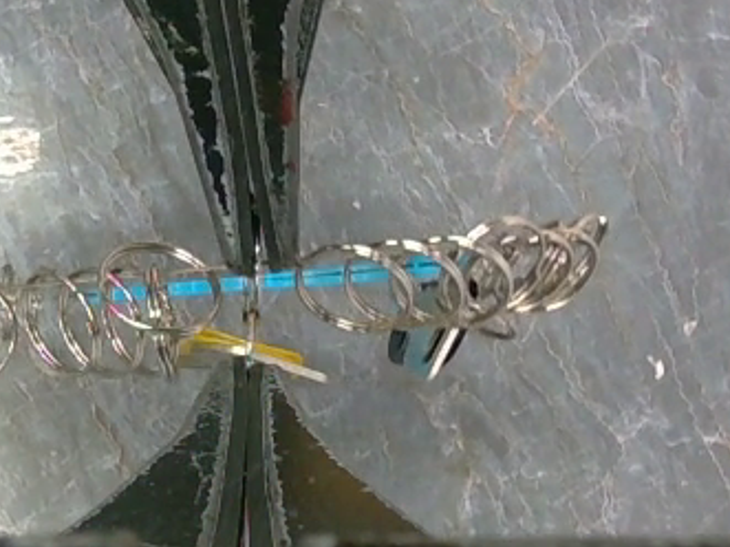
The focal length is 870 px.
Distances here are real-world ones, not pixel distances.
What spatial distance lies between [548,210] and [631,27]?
0.100 metres

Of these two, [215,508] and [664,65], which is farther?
[664,65]

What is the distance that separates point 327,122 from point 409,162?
3.9 cm

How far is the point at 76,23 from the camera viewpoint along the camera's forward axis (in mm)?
332

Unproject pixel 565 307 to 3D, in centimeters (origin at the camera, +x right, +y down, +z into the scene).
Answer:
(8.6, 1.5, 38.7)

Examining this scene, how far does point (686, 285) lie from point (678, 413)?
58 millimetres

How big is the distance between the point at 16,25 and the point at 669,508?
13.44 inches

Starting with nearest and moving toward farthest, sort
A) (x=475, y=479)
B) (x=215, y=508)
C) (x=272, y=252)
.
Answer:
(x=215, y=508) < (x=272, y=252) < (x=475, y=479)

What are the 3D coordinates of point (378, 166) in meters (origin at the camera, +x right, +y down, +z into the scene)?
(0.005, -0.045, 0.367)

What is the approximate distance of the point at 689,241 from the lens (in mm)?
413

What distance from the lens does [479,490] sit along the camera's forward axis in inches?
14.36

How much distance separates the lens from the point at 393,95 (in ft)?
1.224

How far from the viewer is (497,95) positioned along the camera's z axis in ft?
1.278

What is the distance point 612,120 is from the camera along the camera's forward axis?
16.03 inches

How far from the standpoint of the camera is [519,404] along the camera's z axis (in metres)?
0.375

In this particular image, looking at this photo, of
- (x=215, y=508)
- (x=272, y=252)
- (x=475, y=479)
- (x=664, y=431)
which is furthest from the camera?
(x=664, y=431)

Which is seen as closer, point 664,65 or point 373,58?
point 373,58

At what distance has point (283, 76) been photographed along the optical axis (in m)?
0.122

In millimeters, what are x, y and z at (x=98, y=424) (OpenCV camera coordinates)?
(-101, 57, 317)

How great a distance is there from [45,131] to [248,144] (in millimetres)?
224

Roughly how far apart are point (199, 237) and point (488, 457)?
0.151m

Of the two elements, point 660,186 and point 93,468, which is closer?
point 93,468

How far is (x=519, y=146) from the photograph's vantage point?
15.36 inches
